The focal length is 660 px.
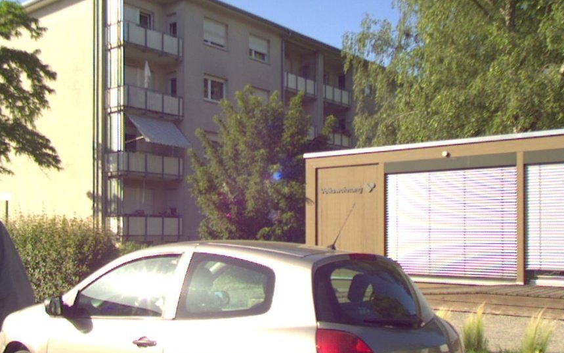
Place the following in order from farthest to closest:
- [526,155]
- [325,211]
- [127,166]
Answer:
1. [127,166]
2. [325,211]
3. [526,155]

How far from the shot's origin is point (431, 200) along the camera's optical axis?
44.4ft

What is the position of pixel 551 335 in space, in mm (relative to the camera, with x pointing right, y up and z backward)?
(2988, -1740, -7662)

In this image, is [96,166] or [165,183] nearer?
[96,166]

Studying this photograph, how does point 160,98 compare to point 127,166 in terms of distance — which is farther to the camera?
point 160,98

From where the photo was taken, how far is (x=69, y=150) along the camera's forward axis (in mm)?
28639

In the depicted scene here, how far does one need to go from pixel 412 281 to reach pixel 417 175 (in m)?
9.66

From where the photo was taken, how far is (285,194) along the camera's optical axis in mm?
15436

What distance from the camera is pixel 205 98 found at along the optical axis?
31.4 metres

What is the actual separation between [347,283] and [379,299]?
22 cm

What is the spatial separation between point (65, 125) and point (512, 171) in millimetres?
21551

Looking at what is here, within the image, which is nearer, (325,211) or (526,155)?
(526,155)

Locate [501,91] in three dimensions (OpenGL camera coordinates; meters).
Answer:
(5.71, 2.14, -18.37)

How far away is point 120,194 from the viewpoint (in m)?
26.6

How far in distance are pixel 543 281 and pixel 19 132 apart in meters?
18.1

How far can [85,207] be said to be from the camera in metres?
27.7

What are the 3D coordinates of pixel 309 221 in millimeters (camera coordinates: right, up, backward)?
(648, -1071, -16267)

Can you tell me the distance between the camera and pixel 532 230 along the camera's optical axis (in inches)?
488

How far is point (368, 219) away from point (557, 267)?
12.3 feet

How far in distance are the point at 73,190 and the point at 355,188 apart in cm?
1757

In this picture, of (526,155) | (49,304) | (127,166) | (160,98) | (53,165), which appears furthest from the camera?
(160,98)

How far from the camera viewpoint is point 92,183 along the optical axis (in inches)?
1079

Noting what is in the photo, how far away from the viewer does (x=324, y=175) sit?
14997 millimetres
